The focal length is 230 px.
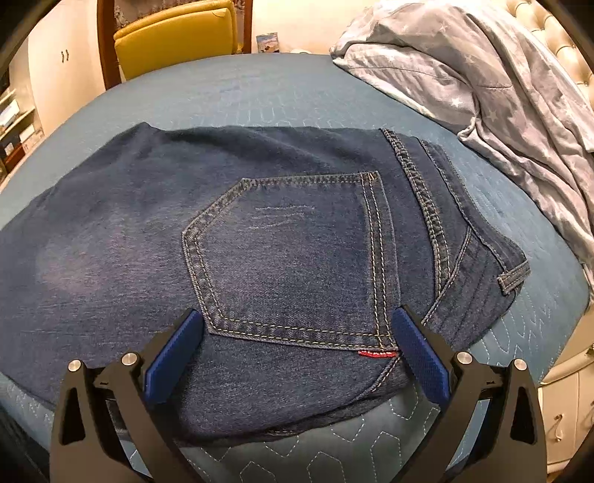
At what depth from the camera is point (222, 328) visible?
0.109m

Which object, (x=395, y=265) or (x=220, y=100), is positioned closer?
(x=395, y=265)

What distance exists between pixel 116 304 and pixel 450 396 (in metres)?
0.173

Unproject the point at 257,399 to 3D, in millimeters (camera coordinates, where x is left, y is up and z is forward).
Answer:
(20, -72, 89)

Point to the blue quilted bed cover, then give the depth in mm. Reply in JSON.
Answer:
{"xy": [260, 86], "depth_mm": 423}

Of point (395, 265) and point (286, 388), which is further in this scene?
point (395, 265)

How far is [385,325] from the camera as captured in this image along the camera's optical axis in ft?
0.375

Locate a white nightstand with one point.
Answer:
(564, 409)

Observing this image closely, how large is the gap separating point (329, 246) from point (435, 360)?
0.093 metres

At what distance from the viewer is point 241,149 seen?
191 mm

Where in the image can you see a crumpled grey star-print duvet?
(501, 74)

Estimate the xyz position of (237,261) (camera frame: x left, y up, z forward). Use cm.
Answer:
(3.7, -0.9, 13.2)

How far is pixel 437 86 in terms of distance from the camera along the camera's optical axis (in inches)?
13.58

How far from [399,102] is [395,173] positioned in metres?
0.440

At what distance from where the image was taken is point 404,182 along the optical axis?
0.178 meters

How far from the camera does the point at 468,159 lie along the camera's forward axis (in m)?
0.297

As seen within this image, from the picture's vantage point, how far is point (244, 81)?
45.5cm

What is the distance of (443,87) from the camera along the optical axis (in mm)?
334

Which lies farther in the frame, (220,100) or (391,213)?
(220,100)

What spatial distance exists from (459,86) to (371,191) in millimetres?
430
